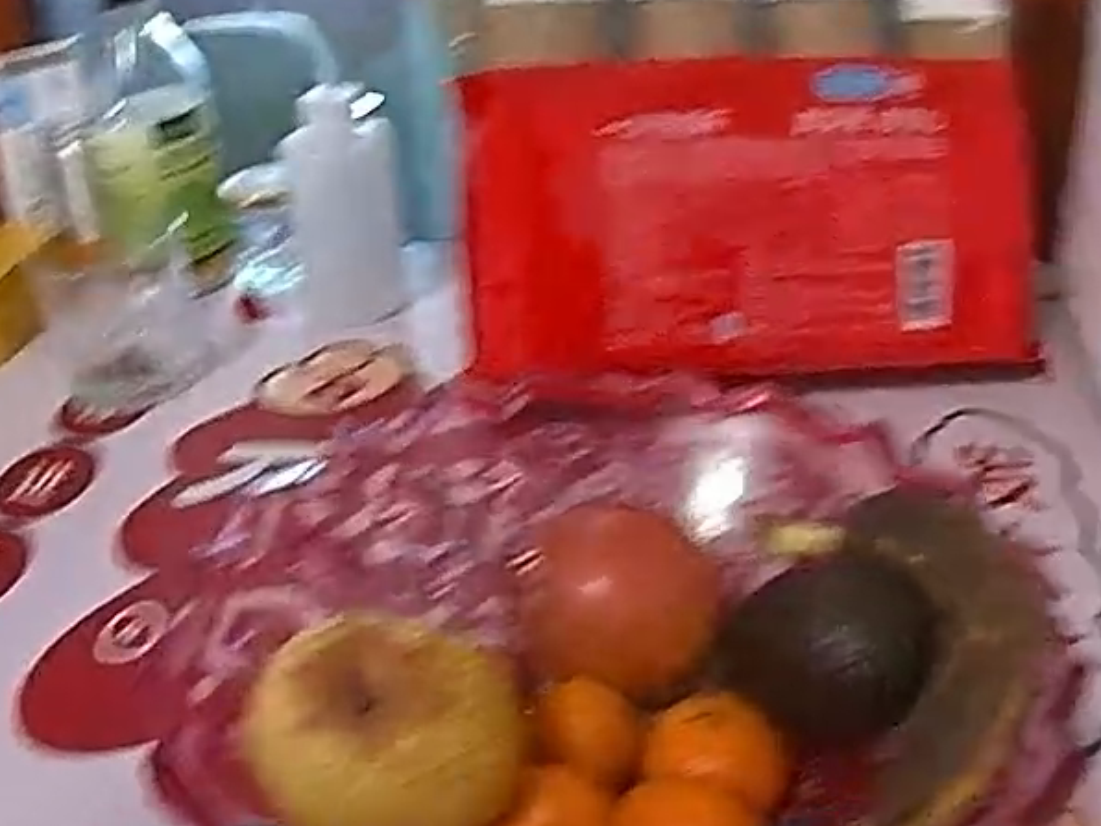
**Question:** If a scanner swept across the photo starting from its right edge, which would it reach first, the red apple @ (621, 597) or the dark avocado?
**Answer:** the dark avocado

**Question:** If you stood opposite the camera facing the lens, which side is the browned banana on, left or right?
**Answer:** left

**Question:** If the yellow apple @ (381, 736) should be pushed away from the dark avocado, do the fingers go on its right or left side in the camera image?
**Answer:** right

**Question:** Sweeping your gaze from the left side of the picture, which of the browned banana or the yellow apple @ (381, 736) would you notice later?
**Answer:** the browned banana

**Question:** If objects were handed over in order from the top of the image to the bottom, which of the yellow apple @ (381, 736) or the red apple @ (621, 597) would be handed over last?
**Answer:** the yellow apple

